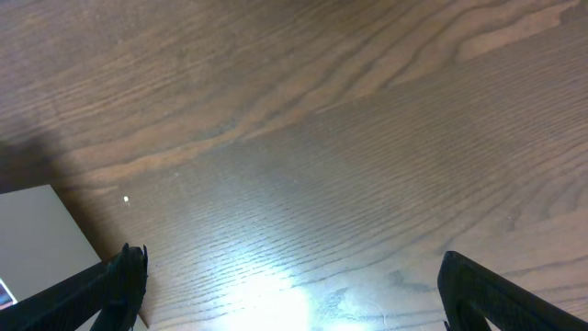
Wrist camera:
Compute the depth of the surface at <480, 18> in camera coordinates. 28.1 cm
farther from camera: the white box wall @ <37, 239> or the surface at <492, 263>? the surface at <492, 263>
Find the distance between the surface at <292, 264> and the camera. 31.2 cm
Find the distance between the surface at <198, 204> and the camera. 30.8 cm
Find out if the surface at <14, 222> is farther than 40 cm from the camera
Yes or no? no
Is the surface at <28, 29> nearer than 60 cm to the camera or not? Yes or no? yes
